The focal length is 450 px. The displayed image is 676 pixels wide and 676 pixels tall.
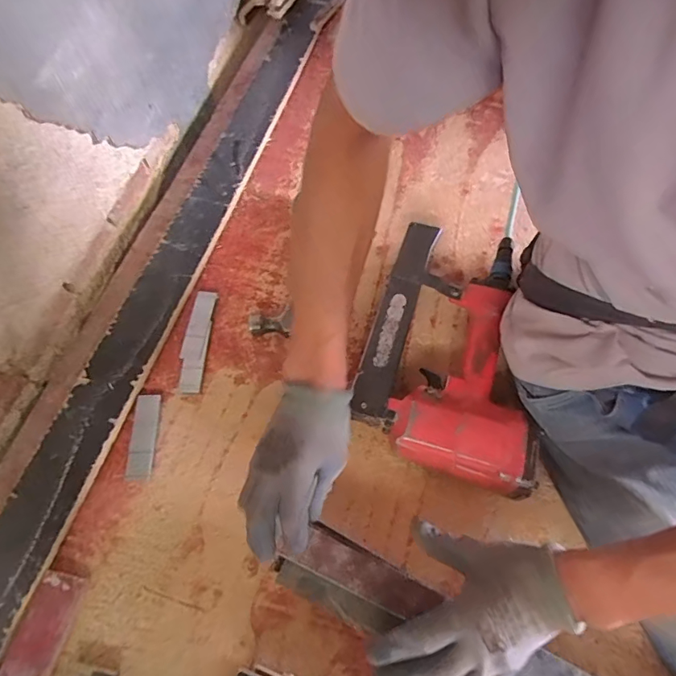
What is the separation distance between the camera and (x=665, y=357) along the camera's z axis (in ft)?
1.224

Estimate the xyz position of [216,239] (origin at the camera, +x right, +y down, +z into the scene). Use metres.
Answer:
(-0.181, -0.148, 0.671)

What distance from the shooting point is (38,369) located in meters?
0.594

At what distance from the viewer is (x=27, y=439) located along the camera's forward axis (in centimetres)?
53.4

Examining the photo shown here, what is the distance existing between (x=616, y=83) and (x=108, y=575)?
584 mm

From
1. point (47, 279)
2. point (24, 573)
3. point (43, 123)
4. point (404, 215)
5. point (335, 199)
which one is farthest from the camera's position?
point (404, 215)

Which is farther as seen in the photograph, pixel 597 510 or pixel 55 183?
pixel 55 183

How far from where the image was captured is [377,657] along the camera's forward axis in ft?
1.211

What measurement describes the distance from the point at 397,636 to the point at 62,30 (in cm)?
67.6

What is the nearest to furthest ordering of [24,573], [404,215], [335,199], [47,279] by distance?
[335,199] < [24,573] < [47,279] < [404,215]

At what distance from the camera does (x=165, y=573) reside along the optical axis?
1.572ft

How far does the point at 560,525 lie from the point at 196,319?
0.513 m

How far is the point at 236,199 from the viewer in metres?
0.709

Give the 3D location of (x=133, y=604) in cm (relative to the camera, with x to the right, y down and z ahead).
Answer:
(-21.2, 27.6, 46.5)

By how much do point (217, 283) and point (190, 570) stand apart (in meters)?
0.364

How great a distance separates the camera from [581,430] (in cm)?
46.0

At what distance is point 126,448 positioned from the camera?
528mm

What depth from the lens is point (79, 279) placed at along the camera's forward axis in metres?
0.631

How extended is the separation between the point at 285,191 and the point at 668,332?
562mm

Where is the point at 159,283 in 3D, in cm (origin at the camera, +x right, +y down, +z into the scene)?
(-24.6, -7.5, 62.0)

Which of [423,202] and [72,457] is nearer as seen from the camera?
[72,457]

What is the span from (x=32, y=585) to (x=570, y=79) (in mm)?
612

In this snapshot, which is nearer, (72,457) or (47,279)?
(72,457)
